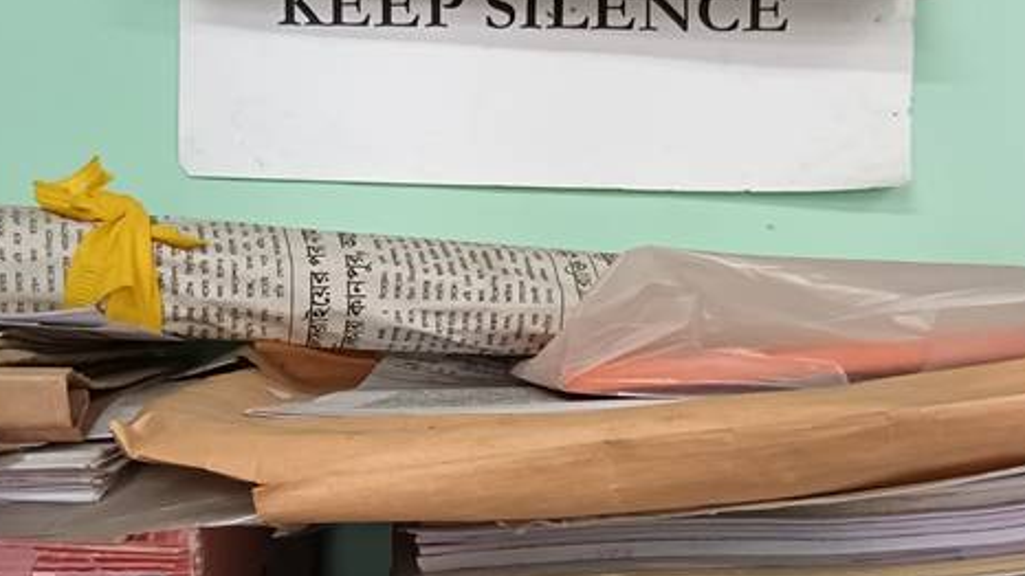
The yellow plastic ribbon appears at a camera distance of 88 centimetres.
